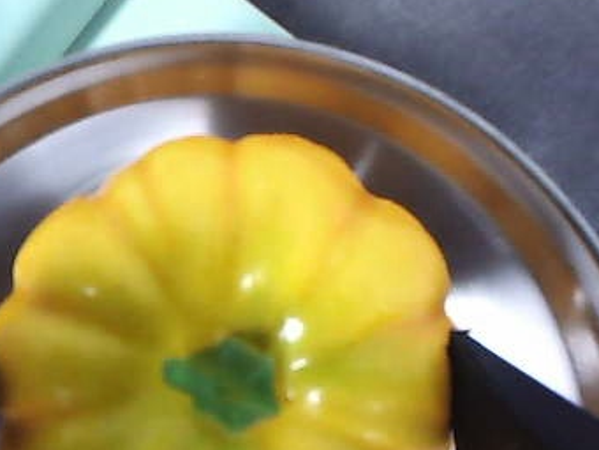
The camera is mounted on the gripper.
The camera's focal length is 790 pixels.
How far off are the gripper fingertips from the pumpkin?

roughly 2.1 cm

